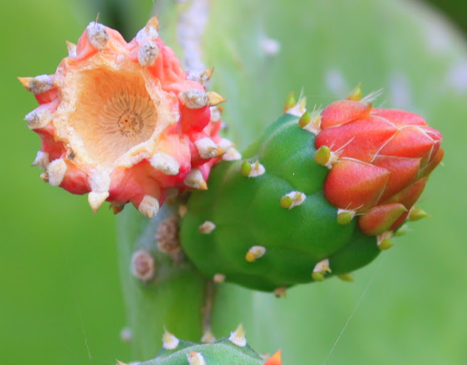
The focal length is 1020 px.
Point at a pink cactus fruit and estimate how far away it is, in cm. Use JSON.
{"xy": [126, 120], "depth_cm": 19.5}
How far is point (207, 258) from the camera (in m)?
0.232
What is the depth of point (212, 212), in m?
0.223
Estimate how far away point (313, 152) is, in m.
0.204
